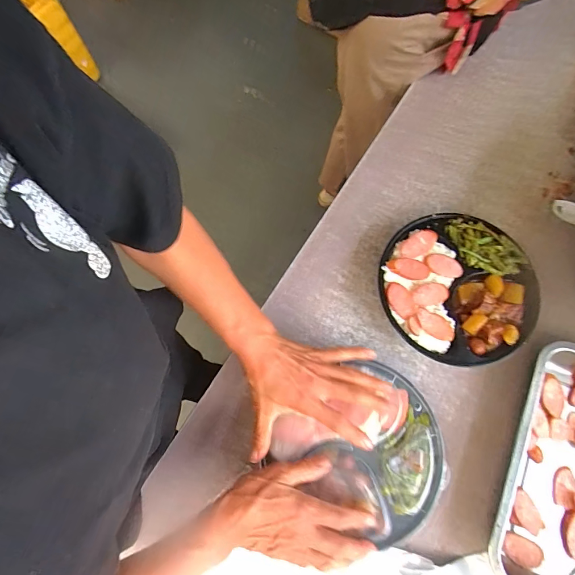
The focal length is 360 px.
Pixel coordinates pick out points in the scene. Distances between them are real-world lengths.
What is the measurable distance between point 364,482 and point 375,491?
0.015 m

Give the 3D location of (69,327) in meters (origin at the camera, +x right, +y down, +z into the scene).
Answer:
(-0.109, 0.020, 0.181)

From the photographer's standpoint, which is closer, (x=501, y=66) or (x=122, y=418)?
(x=122, y=418)

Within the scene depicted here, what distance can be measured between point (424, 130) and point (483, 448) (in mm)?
498

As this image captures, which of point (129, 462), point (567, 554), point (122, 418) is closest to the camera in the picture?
point (122, 418)

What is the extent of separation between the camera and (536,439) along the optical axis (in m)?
0.468

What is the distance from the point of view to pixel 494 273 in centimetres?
49.7

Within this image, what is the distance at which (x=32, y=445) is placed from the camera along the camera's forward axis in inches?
6.33

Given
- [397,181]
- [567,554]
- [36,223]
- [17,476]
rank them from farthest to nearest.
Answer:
[397,181] > [567,554] > [36,223] > [17,476]

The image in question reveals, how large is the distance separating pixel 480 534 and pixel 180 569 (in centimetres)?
35.9

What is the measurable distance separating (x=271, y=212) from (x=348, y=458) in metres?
1.682

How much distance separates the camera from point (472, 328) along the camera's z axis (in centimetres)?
48.1

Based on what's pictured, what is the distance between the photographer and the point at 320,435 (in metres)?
0.435

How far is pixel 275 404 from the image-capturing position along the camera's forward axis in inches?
15.76

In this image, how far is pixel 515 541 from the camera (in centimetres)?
43.8

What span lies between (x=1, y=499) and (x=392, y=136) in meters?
0.659

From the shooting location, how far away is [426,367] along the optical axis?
501 mm

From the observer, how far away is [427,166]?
0.596 metres

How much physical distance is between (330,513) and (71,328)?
1.051 feet

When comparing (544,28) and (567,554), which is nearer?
(567,554)

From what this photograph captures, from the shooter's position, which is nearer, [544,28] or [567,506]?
[567,506]

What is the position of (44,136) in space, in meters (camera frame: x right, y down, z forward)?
(-0.125, -0.078, 0.187)

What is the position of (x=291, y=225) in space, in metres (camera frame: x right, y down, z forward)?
(0.020, -0.337, 1.975)
